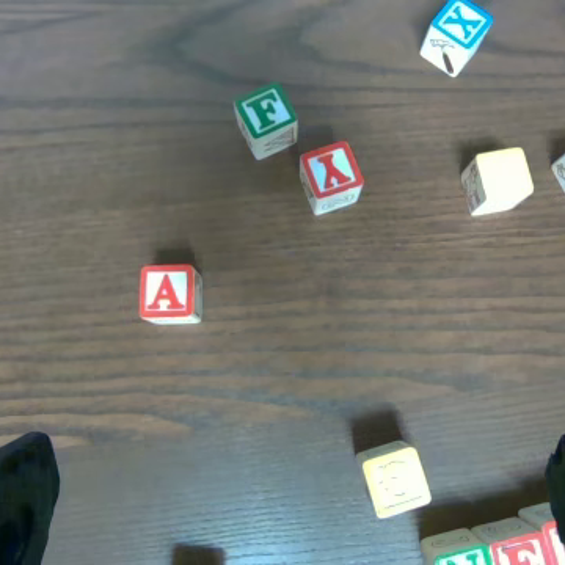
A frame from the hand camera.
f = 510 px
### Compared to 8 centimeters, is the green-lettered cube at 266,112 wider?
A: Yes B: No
B: No

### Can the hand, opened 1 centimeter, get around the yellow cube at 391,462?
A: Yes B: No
B: No

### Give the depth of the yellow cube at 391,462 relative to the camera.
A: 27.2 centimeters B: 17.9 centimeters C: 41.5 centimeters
A: 27.2 centimeters

